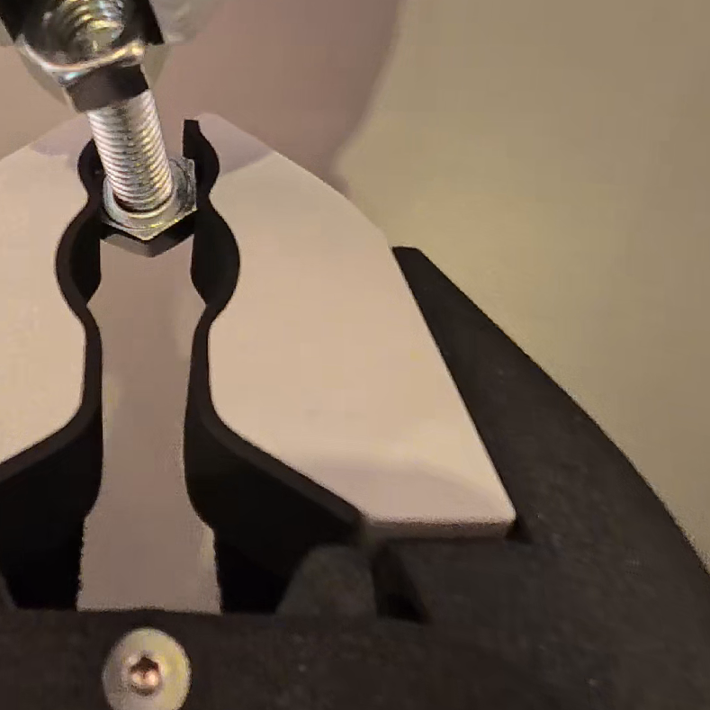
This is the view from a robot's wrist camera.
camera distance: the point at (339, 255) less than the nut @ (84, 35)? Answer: No.
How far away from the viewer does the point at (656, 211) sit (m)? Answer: 0.257
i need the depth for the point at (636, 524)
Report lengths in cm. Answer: 7.8
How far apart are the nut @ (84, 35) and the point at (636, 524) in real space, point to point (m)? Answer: 0.071
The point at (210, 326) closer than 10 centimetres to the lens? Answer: Yes.
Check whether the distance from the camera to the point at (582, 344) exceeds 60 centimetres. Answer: No.
